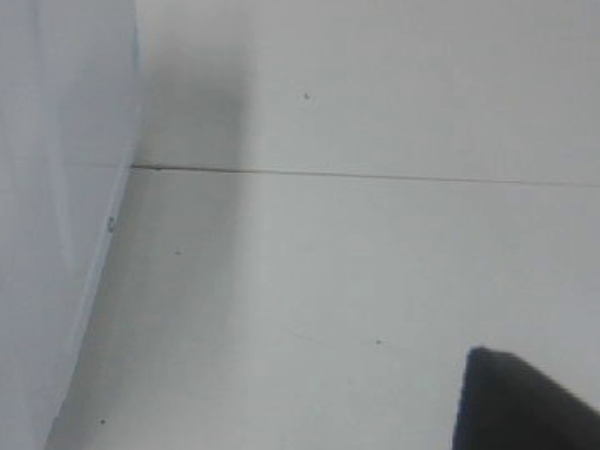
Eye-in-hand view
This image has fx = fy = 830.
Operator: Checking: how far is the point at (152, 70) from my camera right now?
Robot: The range from the camera to the point at (152, 70) is 658 millimetres.
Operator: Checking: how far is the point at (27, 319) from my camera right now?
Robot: The range from the camera to the point at (27, 319) is 311 millimetres.
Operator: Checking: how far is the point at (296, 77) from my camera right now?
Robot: The range from the camera to the point at (296, 77) is 663 millimetres.
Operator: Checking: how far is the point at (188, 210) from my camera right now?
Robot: The range from the camera to the point at (188, 210) is 520 millimetres.
